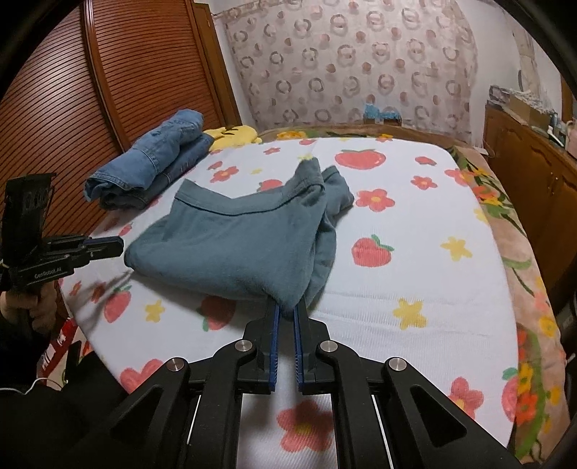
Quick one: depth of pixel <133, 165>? Approx. 316 millimetres
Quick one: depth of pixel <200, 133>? Approx. 440 millimetres
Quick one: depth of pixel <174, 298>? Approx. 188 millimetres
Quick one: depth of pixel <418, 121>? Approx. 1501 millimetres
